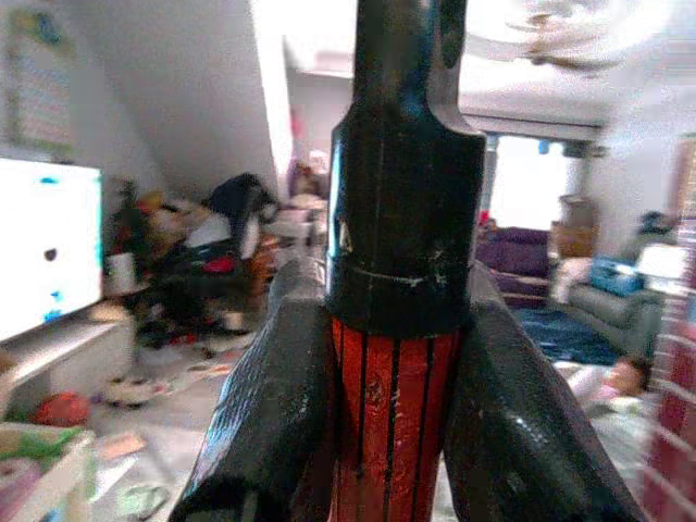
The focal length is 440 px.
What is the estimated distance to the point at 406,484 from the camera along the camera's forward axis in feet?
0.241

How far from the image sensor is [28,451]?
3.107 feet

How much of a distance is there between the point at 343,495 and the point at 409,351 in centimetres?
3.1

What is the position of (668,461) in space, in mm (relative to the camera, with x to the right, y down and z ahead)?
(343, 216, 480)

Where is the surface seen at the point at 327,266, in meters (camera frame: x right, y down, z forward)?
(-0.004, 0.001, 0.068)

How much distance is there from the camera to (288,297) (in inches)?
2.97

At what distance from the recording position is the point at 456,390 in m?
0.069

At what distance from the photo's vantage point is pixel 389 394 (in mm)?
67

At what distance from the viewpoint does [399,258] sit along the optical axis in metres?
0.061

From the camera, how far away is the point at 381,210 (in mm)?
61

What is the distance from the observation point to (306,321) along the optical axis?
6.9cm

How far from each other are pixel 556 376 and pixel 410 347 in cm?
2.1

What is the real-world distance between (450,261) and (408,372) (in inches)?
0.70

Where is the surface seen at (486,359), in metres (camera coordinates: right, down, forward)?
(0.020, 0.014, 0.064)

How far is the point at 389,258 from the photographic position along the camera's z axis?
0.062 metres

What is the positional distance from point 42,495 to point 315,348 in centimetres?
108.5
